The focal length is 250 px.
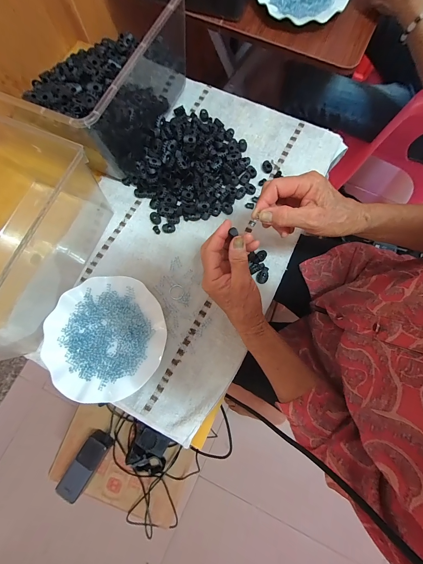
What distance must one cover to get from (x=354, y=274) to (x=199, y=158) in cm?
34.3

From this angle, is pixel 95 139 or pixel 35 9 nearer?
pixel 95 139

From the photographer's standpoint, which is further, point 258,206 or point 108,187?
point 108,187

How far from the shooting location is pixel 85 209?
17.67 inches

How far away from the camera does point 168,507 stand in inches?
23.40

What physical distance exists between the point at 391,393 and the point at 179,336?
11.01 inches

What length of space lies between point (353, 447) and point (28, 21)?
2.783ft

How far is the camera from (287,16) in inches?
18.95

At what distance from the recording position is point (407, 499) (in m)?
0.198

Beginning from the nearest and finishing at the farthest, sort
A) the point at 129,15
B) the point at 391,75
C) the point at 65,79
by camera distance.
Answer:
the point at 65,79
the point at 129,15
the point at 391,75

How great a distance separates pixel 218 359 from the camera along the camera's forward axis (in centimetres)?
39.2

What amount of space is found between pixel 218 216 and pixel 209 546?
135.6 centimetres

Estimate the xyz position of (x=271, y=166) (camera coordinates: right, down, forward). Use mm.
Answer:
(110, -212, 459)

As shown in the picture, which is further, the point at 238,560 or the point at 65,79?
the point at 238,560

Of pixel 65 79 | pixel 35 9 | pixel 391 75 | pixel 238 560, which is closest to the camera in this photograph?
pixel 65 79

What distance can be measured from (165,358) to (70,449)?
0.455 meters

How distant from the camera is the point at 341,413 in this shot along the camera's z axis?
0.326 metres

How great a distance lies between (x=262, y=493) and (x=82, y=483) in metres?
0.553

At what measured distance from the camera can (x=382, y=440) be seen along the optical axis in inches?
9.55

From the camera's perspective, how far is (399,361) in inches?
10.61

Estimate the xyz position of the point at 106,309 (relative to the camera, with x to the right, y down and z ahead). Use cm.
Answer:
(-17.0, 4.3, 40.4)

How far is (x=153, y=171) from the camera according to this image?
440mm

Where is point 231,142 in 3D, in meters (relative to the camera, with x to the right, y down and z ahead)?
(0.036, -0.260, 0.465)
